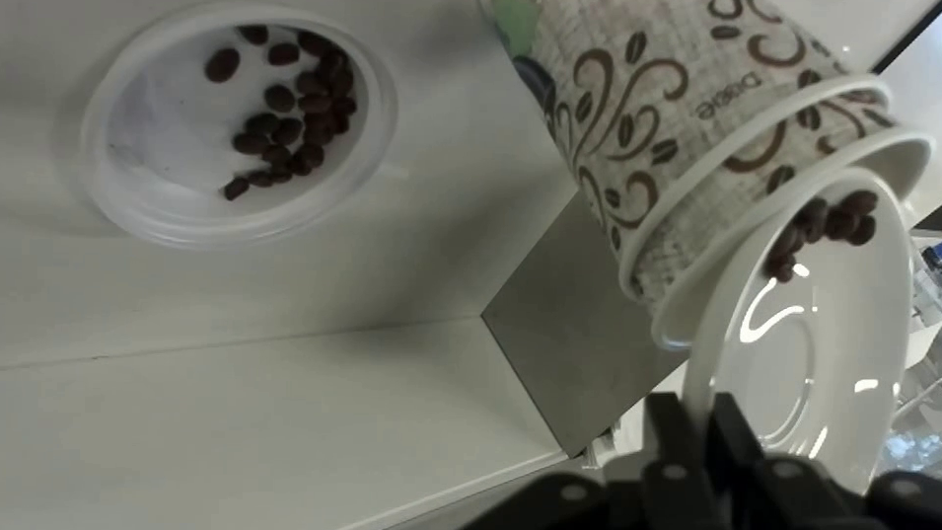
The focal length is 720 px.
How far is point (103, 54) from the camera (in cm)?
18.8
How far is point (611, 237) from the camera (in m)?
0.204
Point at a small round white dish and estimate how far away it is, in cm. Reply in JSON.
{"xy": [166, 117], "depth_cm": 21.0}
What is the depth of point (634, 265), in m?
0.192
